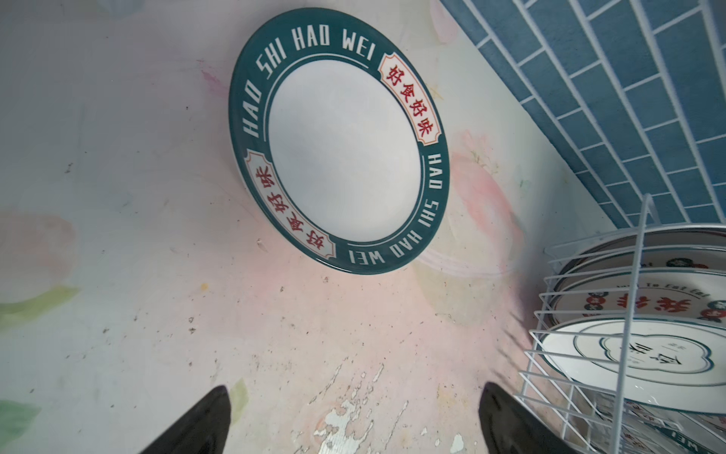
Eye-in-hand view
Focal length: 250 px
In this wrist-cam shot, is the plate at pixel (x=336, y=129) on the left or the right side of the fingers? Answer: left
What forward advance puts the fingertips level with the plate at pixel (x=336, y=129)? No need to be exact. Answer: 8 in
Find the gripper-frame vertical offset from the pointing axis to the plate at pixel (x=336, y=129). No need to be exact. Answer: up 3 in
